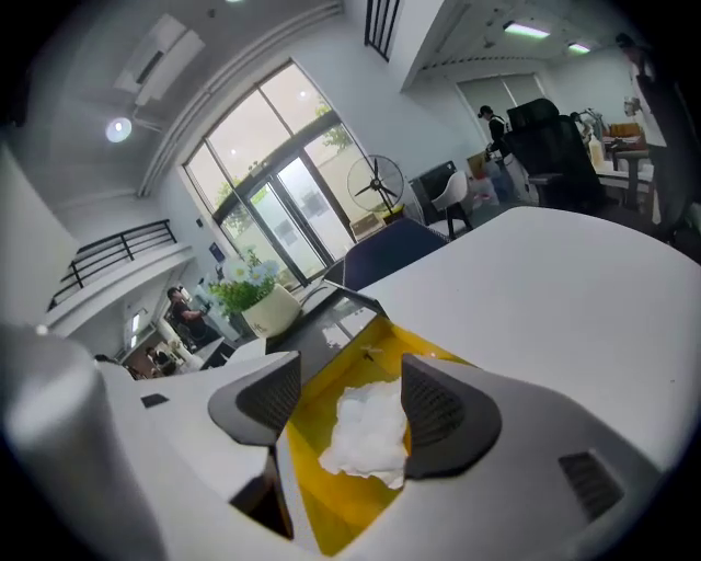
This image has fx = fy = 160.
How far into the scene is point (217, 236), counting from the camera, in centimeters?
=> Its depth is about 306.6 centimeters.
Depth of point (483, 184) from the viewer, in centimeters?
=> About 192.8 centimeters.
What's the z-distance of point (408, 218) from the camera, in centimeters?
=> Roughly 55.0 centimeters from the viewpoint.
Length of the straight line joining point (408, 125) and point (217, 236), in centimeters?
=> 436.3 centimeters or so.
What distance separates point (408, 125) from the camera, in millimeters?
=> 2150 millimeters, roughly.
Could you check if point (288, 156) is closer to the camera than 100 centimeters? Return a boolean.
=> false
